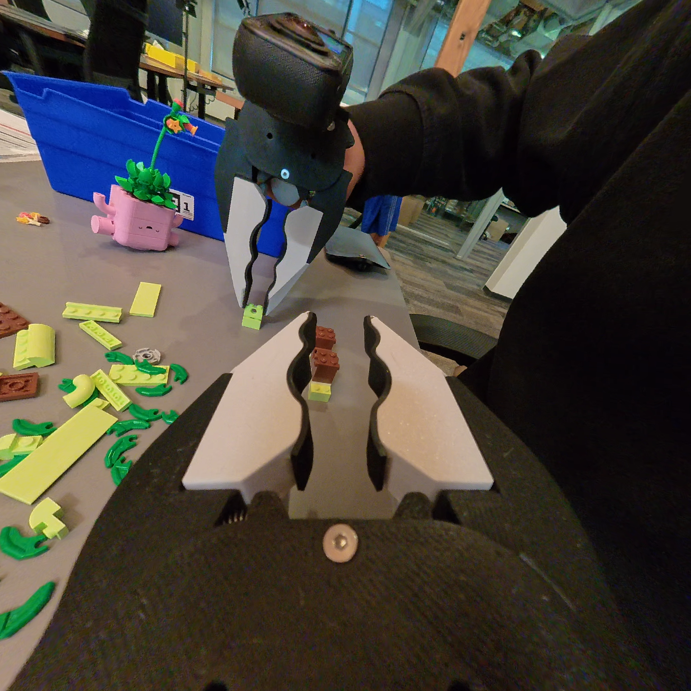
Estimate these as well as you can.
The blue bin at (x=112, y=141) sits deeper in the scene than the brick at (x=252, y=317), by 42 mm.
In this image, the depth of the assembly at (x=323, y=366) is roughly 218 mm.
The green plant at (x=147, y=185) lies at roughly 272 mm from the camera.
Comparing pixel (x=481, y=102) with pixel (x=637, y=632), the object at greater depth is pixel (x=481, y=102).
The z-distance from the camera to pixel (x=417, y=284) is 2561 mm.
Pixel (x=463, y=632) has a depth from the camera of 41 mm.
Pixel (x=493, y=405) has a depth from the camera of 250 mm.
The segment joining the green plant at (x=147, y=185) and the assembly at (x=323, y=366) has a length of 243 mm.
